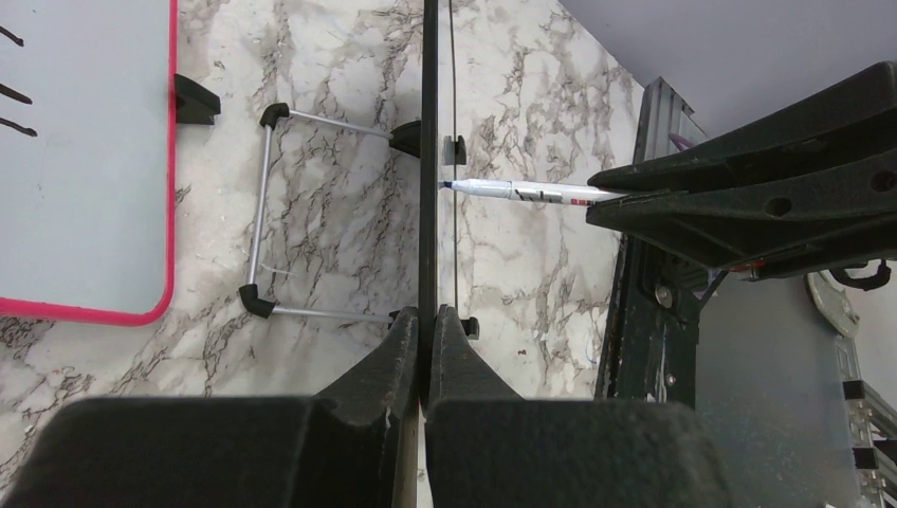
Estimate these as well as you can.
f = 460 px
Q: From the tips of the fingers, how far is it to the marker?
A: 4.0 inches.
